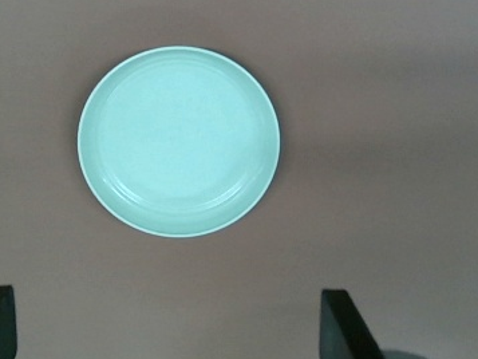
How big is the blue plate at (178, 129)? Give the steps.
Real size ≈ 19.7 cm
Opposite edges: (78, 141), (279, 141)
Apparent size = 279 − 78 = 201 px
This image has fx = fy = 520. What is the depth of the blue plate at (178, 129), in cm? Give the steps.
Distance = focal length × real size / apparent size = 520 × 19.7 / 201 = 51.0 cm
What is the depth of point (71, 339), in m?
0.596
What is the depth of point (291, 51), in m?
0.512
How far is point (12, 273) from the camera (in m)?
0.569
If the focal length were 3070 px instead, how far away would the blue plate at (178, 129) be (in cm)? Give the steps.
Distance = focal length × real size / apparent size = 3070 × 19.7 / 201 = 300.9 cm
